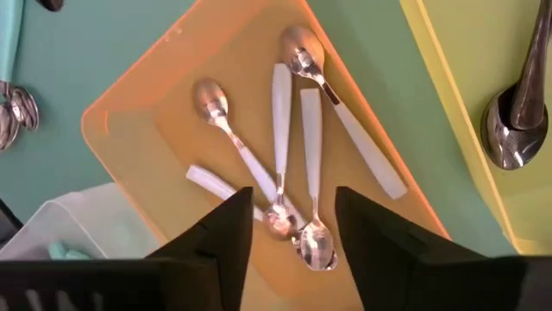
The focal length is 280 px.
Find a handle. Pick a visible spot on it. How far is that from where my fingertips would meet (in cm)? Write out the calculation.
Where the fingertips would meet: pixel (302, 203), depth ≈ 10.9 cm
Handle: pixel (282, 73), depth ≈ 21.5 cm
Forward = object depth - fingertip depth = 21.5 - 10.9 = 10.6 cm
Right of the fingertips ≈ -0.5 cm
Down from the fingertips ≈ -8.1 cm
Total distance = √(forward² + right² + down²) = √(10.6² + (-0.5)² + (-8.1)²) = 13.3 cm
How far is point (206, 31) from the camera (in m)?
0.200
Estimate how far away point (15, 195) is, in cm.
35.1
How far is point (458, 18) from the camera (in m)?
0.182
